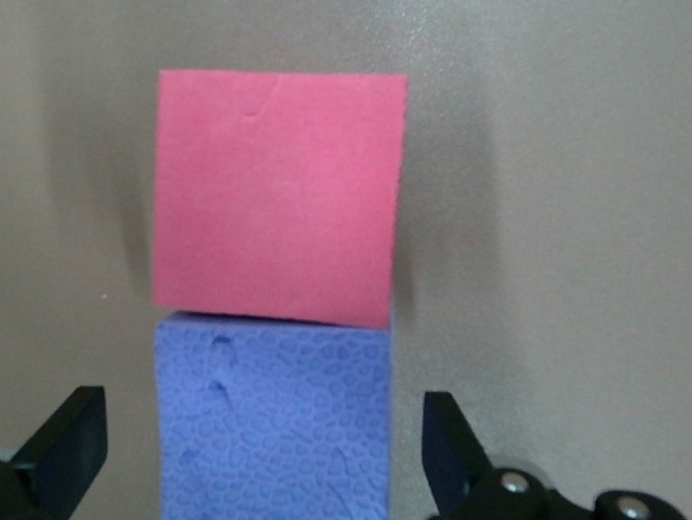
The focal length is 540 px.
how far to strafe and how far to raise or lower to aim at the pink block near x=277, y=166
Answer: Right by 1cm, up by 8cm.
What's the straight-line gap from fingertip to the blue block near x=274, y=407?
Answer: 3cm.
